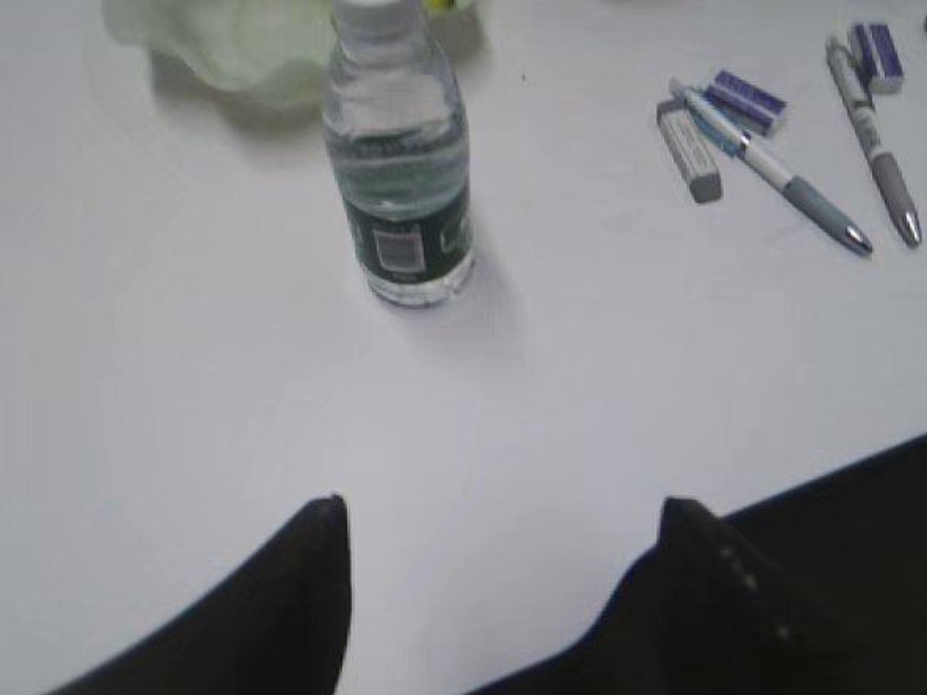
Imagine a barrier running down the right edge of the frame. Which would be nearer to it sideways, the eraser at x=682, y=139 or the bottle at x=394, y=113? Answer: The eraser.
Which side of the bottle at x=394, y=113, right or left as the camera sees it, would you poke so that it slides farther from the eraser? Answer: Right.
